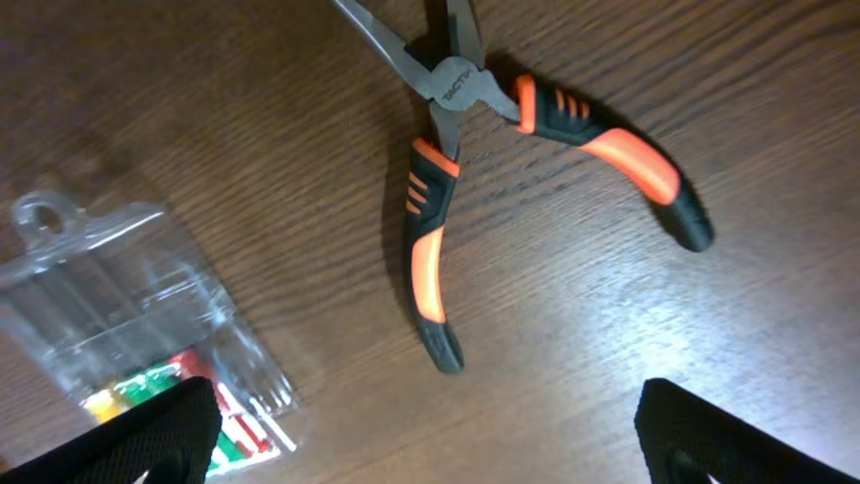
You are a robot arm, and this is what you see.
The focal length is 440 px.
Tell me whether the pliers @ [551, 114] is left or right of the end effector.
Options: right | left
right
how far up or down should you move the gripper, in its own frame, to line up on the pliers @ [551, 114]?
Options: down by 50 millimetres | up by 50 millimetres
up by 50 millimetres
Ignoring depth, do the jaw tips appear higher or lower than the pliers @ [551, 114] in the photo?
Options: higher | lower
lower
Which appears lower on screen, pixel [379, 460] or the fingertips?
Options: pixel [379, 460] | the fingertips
pixel [379, 460]
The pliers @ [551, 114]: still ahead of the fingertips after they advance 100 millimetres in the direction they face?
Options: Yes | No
No
